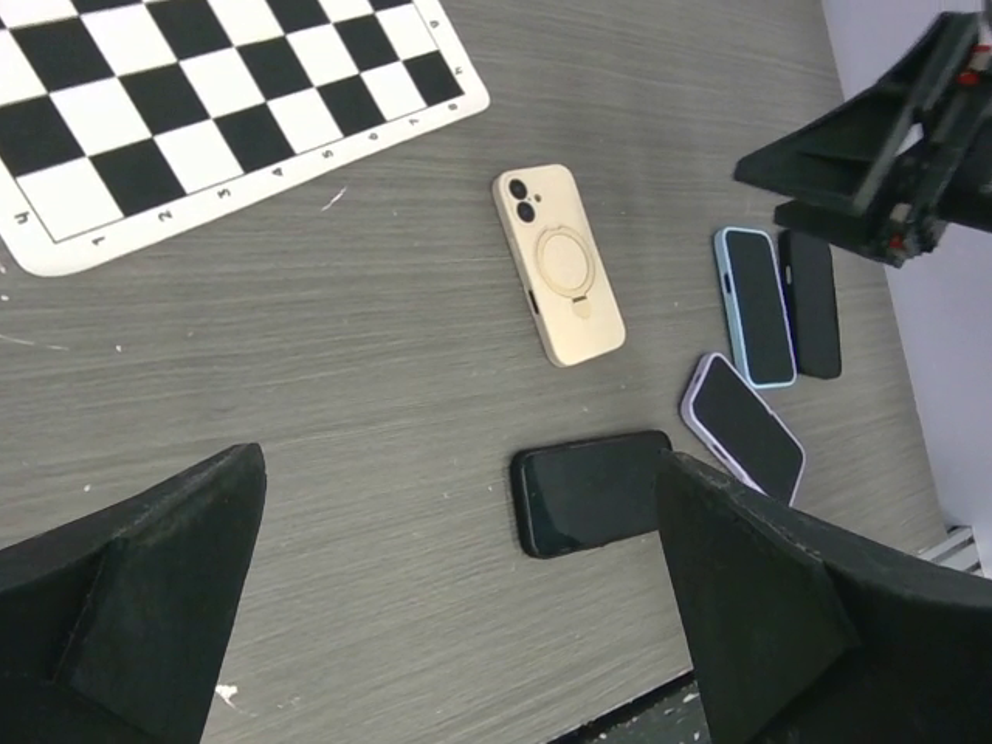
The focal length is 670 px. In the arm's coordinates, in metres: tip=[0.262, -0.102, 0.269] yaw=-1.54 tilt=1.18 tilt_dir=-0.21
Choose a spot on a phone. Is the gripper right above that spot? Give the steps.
Phone: at (580, 481)
Going straight down, the gripper lands at: (223, 504)
Error right in the image ≈ 0.243 m
Error up in the image ≈ 0.023 m
Image right, in the arm's axes = (cos(yaw), sin(yaw)) = (cos(-1.54), sin(-1.54)) = (0.031, -1.000)
Image up, in the arm's axes = (-sin(yaw), cos(yaw)) = (1.000, 0.031)
Move = error right · image right + error up · image up = 0.243 · (0.031, -1.000) + 0.023 · (1.000, 0.031) = (0.031, -0.242) m
Goal = tip + move = (0.262, -0.102) + (0.031, -0.242) = (0.293, -0.344) m
Distance to move = √(0.031² + (-0.242)²) = 0.244 m
Lined up (within 0.02 m)? 0.244 ≥ 0.02, so no
